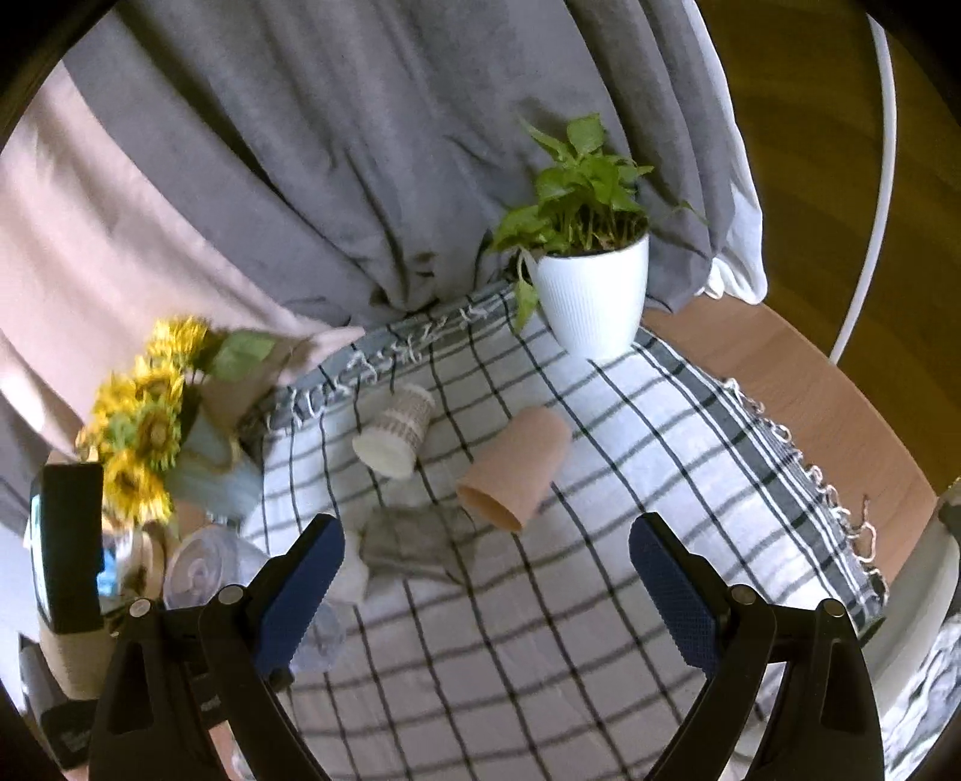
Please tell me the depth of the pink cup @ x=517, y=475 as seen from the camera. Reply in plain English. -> The pink cup @ x=517, y=475 lies at roughly 30.3 cm from the camera.
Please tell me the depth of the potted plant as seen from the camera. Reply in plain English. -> The potted plant lies at roughly 35.3 cm from the camera.
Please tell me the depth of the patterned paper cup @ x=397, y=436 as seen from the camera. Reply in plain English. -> The patterned paper cup @ x=397, y=436 lies at roughly 37.1 cm from the camera.
